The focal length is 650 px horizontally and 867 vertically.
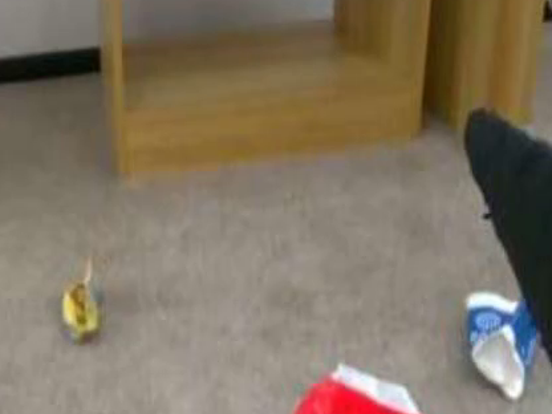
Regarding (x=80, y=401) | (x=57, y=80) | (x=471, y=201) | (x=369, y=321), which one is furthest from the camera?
(x=57, y=80)

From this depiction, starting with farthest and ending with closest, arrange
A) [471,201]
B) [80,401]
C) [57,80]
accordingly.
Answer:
[57,80]
[471,201]
[80,401]

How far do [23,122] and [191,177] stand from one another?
0.415 m

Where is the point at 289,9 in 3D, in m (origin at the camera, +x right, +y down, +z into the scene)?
(0.030, -0.372, 1.601)

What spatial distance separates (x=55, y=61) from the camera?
1449mm

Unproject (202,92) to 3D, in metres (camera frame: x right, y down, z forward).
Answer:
(-0.142, -0.164, 1.192)

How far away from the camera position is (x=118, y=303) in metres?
0.848

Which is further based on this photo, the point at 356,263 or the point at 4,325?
the point at 356,263

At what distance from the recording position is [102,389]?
0.729 m

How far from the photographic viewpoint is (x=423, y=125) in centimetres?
132.3

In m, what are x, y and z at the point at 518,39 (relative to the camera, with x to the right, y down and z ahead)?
(0.387, -0.209, 1.111)

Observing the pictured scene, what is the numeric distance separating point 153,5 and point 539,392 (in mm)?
1049

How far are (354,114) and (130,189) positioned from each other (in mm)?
430

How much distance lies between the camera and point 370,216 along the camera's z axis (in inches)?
41.23

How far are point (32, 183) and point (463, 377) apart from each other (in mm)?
720

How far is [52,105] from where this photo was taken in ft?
4.375

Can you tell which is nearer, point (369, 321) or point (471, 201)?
point (369, 321)

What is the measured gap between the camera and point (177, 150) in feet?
3.694

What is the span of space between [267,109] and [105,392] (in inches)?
21.75

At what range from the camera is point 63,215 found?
1005 millimetres

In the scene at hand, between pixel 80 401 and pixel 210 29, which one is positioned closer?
pixel 80 401

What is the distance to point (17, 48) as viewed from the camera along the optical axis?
141.8 centimetres

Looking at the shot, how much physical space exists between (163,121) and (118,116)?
0.081 meters
